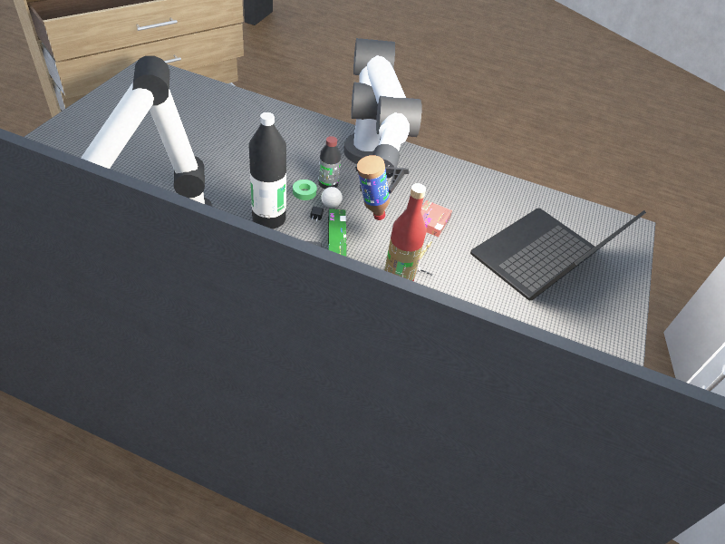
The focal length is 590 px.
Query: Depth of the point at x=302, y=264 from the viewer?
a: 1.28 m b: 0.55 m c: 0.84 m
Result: c
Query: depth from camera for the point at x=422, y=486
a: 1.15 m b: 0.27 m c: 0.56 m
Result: a
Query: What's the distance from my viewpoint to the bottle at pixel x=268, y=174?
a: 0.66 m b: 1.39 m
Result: b
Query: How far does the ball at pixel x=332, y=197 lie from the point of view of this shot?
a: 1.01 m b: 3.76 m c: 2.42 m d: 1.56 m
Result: d
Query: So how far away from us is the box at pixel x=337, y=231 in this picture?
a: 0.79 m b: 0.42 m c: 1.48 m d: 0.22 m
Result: c
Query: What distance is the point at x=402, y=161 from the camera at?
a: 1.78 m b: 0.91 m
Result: a
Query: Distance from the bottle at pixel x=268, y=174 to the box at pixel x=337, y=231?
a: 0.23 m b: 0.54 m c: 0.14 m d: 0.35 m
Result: a
